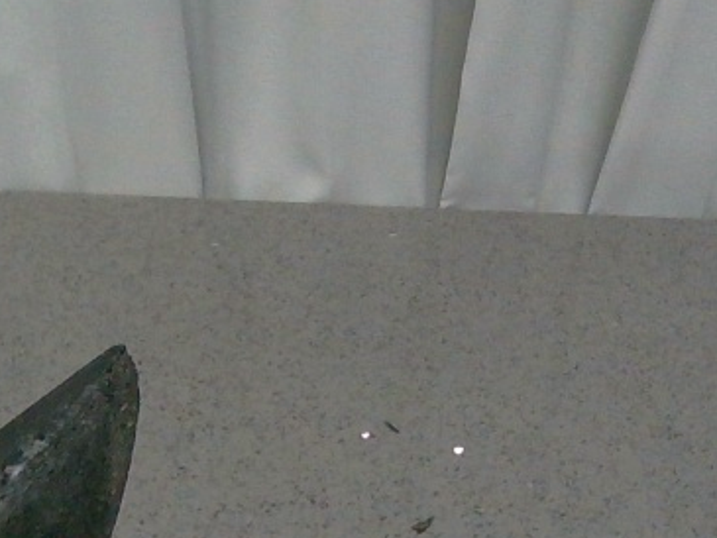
depth from camera for the spot at (594, 242)
Answer in cm.
62.8 cm
depth from camera for the spot at (554, 142)
Answer in cm.
62.8 cm
The spot at (228, 385) and the spot at (8, 277): which one is nearer to the camera?
the spot at (228, 385)
Give me the range from the camera to the spot at (158, 432). Answer in cm.
45.6 cm
distance camera the spot at (466, 97)
Answer in cm.
59.4 cm
